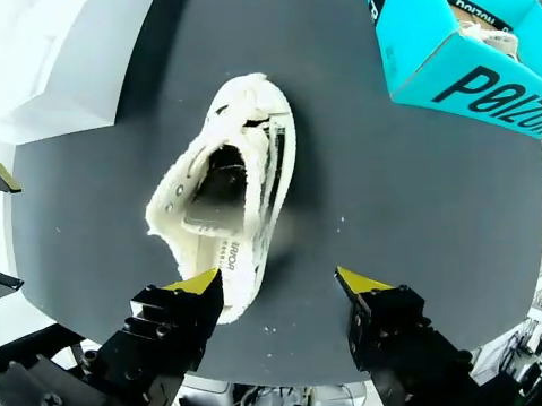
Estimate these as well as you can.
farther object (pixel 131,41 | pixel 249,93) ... Pixel 131,41.
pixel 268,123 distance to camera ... 21.3 centimetres.
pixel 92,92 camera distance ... 22.3 centimetres.
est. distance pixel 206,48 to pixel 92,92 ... 17.1 centimetres.
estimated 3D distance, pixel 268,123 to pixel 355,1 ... 28.1 centimetres.
